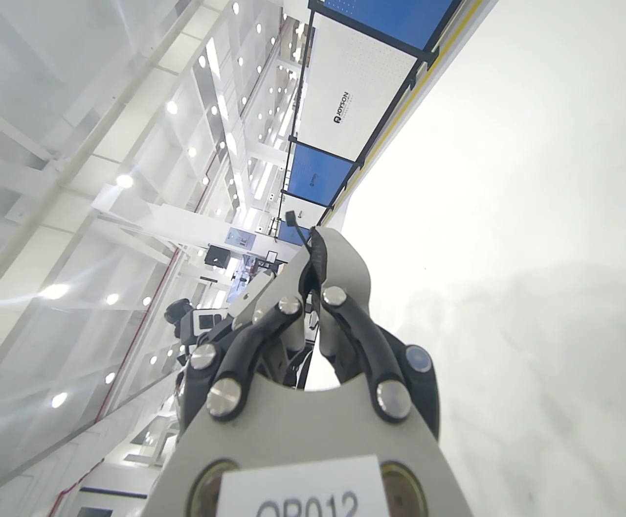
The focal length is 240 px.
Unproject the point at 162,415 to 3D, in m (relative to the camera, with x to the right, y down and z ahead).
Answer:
(-4.147, 4.533, 5.734)

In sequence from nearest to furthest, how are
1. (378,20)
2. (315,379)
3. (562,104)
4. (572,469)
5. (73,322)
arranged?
(572,469) → (562,104) → (315,379) → (378,20) → (73,322)

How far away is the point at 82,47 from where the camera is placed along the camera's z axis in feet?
12.431

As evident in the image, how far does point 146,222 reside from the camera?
4.835 meters

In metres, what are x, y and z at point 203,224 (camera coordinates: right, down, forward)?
(-2.678, -0.493, 5.158)

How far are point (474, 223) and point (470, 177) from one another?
0.165ft

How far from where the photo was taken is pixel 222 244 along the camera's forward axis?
5244mm

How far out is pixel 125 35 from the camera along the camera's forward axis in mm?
4314

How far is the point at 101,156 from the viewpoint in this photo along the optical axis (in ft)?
14.126

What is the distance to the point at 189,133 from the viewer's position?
582.8cm

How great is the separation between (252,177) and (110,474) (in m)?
8.006

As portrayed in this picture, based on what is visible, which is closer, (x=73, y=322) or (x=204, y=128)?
(x=73, y=322)

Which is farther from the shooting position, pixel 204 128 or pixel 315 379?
pixel 204 128

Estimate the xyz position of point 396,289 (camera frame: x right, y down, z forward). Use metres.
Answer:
(0.098, 0.054, 0.274)

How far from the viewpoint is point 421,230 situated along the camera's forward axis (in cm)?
26.1

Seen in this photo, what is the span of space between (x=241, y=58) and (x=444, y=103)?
26.530 feet

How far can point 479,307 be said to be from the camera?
6.37 inches

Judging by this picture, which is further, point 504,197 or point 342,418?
point 504,197

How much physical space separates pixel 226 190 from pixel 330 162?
16.470 ft

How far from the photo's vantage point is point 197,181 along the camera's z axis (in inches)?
256.18

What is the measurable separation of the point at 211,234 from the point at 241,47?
5320mm

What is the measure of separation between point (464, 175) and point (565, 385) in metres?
0.179

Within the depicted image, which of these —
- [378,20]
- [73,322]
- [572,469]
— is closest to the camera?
[572,469]
